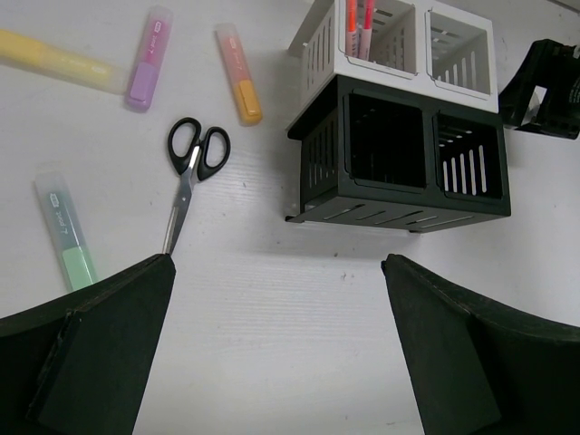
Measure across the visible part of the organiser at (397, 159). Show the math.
Actual size ~ 20.7 cm
Opposite edges: (301, 148), (506, 165)
Size in the image = sqrt((506 - 301)**2 + (165 - 148)**2) = 206 px
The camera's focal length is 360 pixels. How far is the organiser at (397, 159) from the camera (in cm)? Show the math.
Distance from the camera = focal length * actual size / size in the image = 360 * 20.7 / 206 = 36.2 cm
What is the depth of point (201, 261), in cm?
35.9
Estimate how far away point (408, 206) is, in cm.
30.6
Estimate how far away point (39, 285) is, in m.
0.308
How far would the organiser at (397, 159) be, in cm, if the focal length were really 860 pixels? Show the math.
Distance from the camera = focal length * actual size / size in the image = 860 * 20.7 / 206 = 86.4 cm
